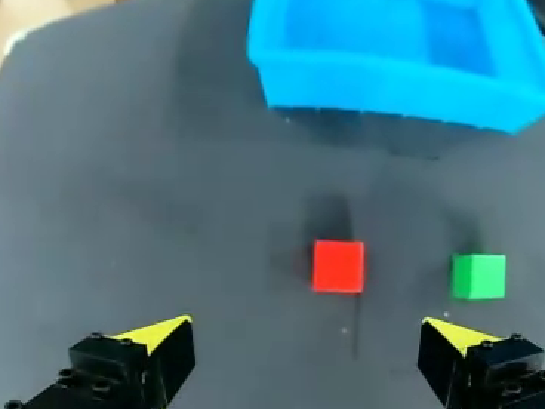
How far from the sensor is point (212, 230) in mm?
218

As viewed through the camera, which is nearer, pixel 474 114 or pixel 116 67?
pixel 474 114

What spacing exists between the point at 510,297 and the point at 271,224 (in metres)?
0.199

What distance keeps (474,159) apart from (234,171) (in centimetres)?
19.0

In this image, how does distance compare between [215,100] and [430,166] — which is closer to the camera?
[430,166]

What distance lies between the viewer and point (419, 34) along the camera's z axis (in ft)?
0.779

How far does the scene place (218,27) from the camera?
25.6 cm

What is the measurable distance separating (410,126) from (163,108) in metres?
0.200

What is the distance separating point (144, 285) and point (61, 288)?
0.088 metres

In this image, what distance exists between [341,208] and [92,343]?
177 mm

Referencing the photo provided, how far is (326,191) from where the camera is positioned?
0.217 metres

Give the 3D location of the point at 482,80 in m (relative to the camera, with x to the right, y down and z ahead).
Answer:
(0.128, -0.079, 0.151)

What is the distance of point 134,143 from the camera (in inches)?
9.29

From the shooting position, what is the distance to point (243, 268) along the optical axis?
0.211 meters

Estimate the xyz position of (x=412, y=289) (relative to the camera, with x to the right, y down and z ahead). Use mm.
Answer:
(97, 60, 199)

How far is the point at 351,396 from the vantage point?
188 millimetres

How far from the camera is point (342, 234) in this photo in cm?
21.1

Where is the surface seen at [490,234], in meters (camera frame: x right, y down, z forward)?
(0.169, 0.024, 0.200)

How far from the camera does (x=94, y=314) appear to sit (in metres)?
0.212

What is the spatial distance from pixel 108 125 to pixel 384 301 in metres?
0.263
